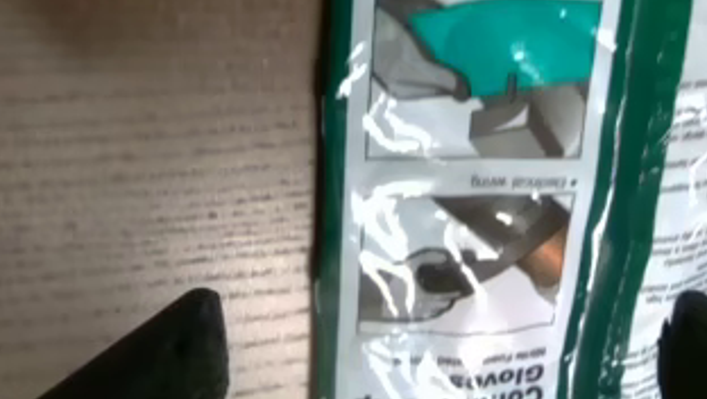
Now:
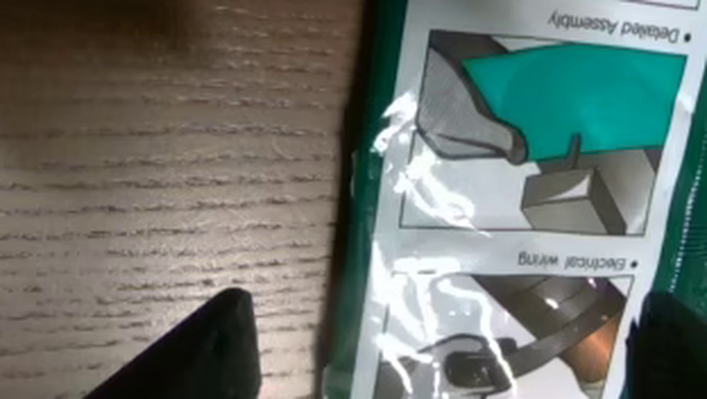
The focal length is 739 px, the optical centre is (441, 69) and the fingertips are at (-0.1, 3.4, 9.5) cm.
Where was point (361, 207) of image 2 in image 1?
[333, 145]
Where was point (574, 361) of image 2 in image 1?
[529, 268]
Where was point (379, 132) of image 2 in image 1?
[342, 80]
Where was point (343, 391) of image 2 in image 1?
[332, 302]
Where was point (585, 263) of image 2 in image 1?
[530, 183]
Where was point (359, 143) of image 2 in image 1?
[326, 90]
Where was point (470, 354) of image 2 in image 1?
[437, 265]
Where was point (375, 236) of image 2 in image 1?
[346, 169]
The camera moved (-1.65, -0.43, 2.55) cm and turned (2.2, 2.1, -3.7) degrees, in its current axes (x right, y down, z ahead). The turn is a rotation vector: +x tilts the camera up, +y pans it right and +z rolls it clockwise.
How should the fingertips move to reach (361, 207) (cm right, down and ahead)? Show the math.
Match in image 1: (333, 145)
Lens distortion: small
Without the rotation = (333, 145) rotated by (-2.2, -2.1, 3.7) degrees = (299, 166)
Disparity in x = 299 - 361 = -62 px
Pixels from centre = 299 - 441 = -142 px
Depth = (focal length × move right - pixels from centre × move ahead) / disparity = (739 × (-1.65) - (-142) × 2.55) / (-62) = (-1219.35 - (-362.1)) / (-62) = -857.25 / (-62) = 13.8 cm
Right of the camera = (x - centre x) × depth / focal length = (361 - 441) × 13.8 / 739 = -1.5 cm
Down from the camera = (y - centre y) × depth / focal length = (207 - 69) × 13.8 / 739 = 2.6 cm
Offset = (right, down, depth) - fingertips = (-1.5, 2.6, 13.8) - (-0.1, 3.4, 9.5) = (-1.4, -0.8, 4.3) cm
Between the fingers? no
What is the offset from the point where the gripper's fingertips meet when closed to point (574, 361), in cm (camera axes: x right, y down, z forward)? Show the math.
Match in image 1: (529, 268)
Lens distortion: small
Without the rotation = (529, 268) rotated by (-2.2, -2.1, 3.7) degrees = (488, 302)
Disparity in x = 488 - 574 = -86 px
Pixels from centre = 488 - 441 = 47 px
Depth = (focal length × move right - pixels from centre × move ahead) / disparity = (739 × (-1.65) - 47 × 2.55) / (-86) = (-1219.35 - 119.85) / (-86) = -1339.2 / (-86) = 15.6 cm
Right of the camera = (x - centre x) × depth / focal length = (574 - 441) × 15.6 / 739 = 2.8 cm
Down from the camera = (y - centre y) × depth / focal length = (361 - 69) × 15.6 / 739 = 6.2 cm
Offset = (right, down, depth) - fingertips = (2.8, 6.2, 15.6) - (-0.1, 3.4, 9.5) = (2.9, 2.8, 6.1) cm
Between the fingers? no
